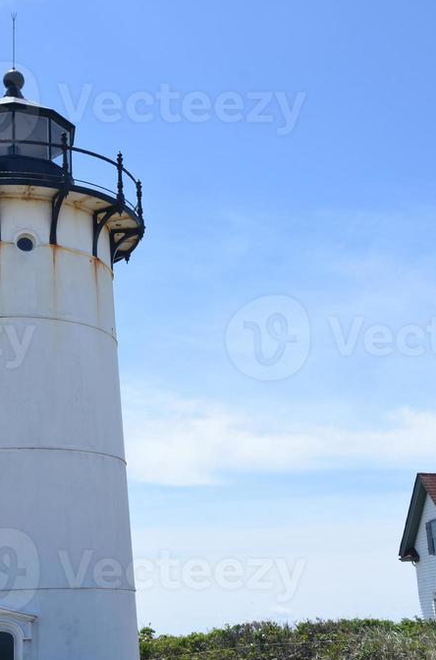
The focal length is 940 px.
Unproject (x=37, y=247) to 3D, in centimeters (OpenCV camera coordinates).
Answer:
(-328, -150, 1696)

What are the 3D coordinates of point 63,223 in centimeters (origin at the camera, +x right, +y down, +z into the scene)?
(-288, -197, 1737)

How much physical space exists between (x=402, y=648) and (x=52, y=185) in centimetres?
1175

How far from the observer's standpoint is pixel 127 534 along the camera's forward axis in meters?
17.0

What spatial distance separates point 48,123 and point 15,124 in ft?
2.23

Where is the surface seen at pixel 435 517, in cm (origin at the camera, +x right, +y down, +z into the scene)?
(688, 594, 2983)

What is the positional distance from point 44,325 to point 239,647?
31.5ft

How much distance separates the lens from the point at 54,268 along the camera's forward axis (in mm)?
17092

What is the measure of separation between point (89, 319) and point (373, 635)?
9702mm

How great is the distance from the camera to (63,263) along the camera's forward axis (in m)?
17.2

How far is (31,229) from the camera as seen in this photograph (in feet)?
55.7

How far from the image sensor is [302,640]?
844 inches

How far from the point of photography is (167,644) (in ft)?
78.3

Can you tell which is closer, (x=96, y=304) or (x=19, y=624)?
(x=19, y=624)

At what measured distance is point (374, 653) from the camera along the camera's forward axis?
64.2ft

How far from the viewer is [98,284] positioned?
58.4 feet

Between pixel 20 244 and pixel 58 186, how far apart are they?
1255 millimetres

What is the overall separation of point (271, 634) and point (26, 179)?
12017 millimetres

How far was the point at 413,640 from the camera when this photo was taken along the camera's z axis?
20.1 meters
